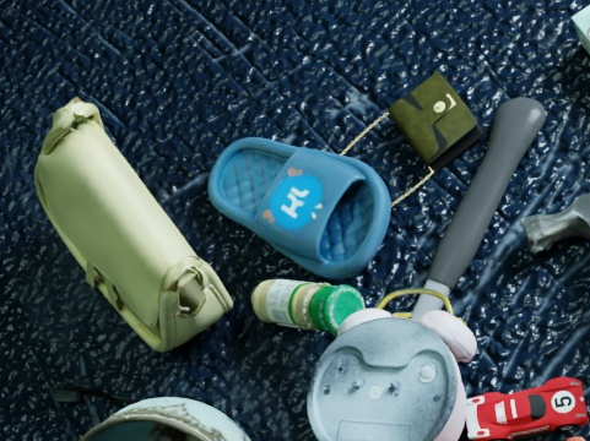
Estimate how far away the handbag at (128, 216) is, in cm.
96.3
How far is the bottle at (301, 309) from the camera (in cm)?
93.3
